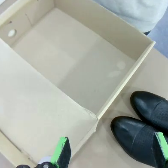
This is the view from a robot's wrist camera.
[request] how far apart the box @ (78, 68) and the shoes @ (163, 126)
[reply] 0.245 m
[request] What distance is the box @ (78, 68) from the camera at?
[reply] 0.394 m
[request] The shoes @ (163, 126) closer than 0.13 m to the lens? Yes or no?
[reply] no
